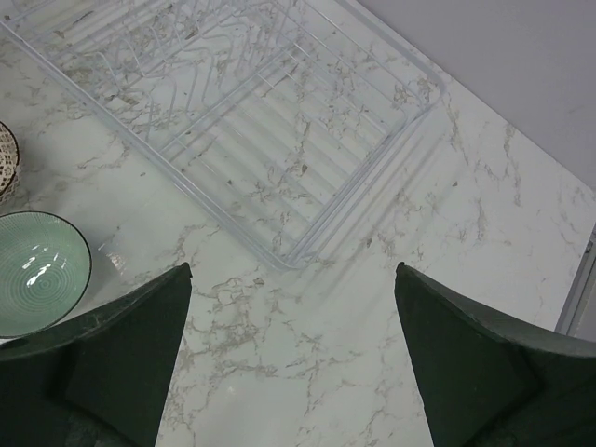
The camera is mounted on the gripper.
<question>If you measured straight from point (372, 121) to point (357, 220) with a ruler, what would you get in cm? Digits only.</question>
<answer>16.1</answer>
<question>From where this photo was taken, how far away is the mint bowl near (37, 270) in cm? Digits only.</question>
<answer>35.3</answer>
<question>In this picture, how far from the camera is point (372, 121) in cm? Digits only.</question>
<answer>53.6</answer>
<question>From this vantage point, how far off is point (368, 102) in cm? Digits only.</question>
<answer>54.5</answer>
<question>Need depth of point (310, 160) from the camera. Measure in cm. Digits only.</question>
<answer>49.0</answer>
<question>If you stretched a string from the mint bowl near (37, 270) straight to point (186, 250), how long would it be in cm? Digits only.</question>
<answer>14.3</answer>
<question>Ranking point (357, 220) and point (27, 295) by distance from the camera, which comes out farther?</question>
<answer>point (357, 220)</answer>
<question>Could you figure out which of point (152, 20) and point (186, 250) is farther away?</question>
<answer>point (152, 20)</answer>
